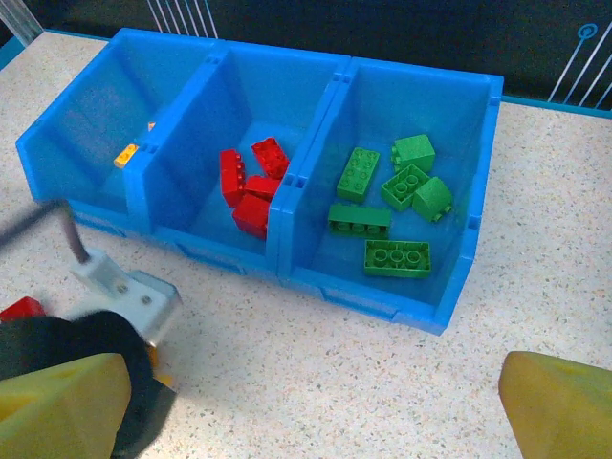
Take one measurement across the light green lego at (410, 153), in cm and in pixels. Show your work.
Actual span ≈ 4.7 cm
Edge pixels: (391, 153), (434, 153)
Span in the image = 434 - 391 = 43 px
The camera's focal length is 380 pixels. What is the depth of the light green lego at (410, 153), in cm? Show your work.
Depth = focal length × actual span / span in the image = 380 × 4.7 / 43 = 41.5 cm
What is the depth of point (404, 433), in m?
0.32
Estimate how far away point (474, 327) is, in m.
0.35
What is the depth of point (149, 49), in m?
0.47
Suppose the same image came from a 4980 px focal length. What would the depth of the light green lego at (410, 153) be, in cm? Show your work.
Depth = focal length × actual span / span in the image = 4980 × 4.7 / 43 = 544.3 cm
